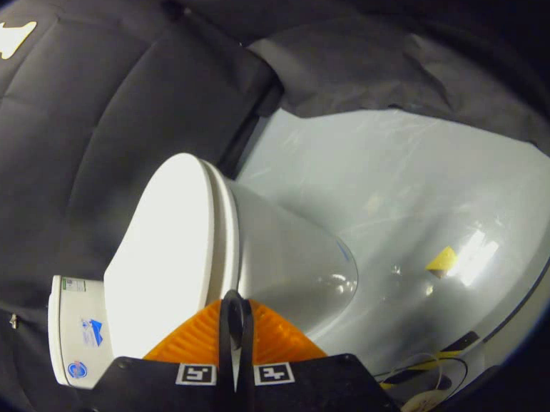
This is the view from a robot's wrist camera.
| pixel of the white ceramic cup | Not in the image. |
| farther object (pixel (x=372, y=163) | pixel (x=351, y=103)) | Pixel (x=351, y=103). |
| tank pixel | (x=74, y=329) |
